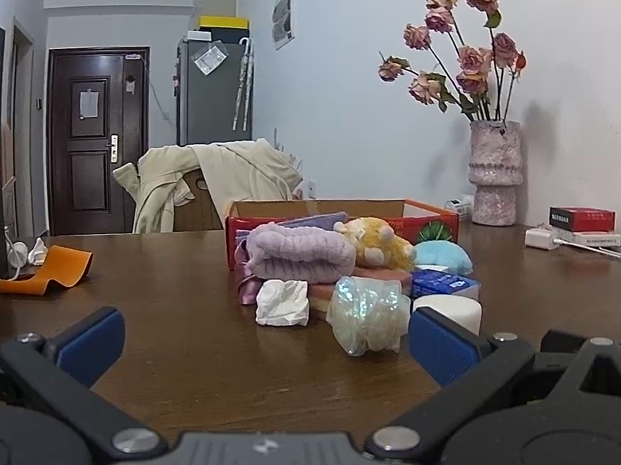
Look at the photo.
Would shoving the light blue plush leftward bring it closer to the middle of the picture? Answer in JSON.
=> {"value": "yes"}
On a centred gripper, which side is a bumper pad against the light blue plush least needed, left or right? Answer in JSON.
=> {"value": "left"}
